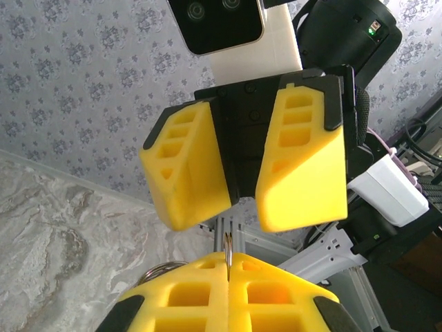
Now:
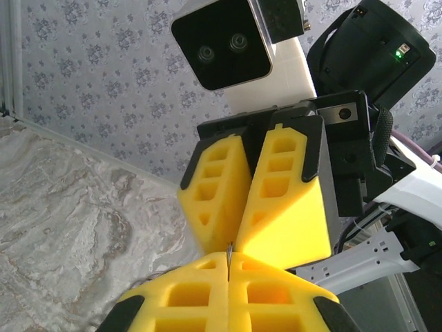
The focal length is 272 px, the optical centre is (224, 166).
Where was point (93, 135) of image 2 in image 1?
[47, 153]
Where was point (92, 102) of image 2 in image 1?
[45, 118]
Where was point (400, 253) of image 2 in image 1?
[351, 248]
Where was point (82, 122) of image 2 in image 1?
[34, 139]
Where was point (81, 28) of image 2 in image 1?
[28, 42]
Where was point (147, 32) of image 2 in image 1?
[98, 47]
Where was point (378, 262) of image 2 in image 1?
[331, 259]
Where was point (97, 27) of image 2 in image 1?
[46, 41]
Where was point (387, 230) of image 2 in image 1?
[338, 228]
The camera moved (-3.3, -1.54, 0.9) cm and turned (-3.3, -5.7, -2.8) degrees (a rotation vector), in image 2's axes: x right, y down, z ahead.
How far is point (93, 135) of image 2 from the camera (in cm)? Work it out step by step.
Same point in image 1: (47, 153)
Lens distortion: small
With the camera's turn undone = (47, 153) rotated by (3.3, 5.7, 2.8) degrees = (84, 131)
Parallax in x = 84 − 93 = -9 px, too small to triangulate
Depth ≈ 75.5 cm
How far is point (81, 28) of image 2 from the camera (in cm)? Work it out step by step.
Same point in image 1: (28, 42)
Lens distortion: small
With the camera's turn undone = (28, 42) rotated by (3.3, 5.7, 2.8) degrees = (68, 23)
Parallax in x = 68 − 81 = -13 px
Pixels from centre = 68 − 224 = -156 px
Depth = (focal length × move right − pixels from centre × move ahead) ÷ parallax = (272 × (-3.3) − (-156) × 0.9) ÷ (-13) = (-897.6 − (-140.4)) ÷ (-13) = -757.2 ÷ (-13) = 58.2 cm
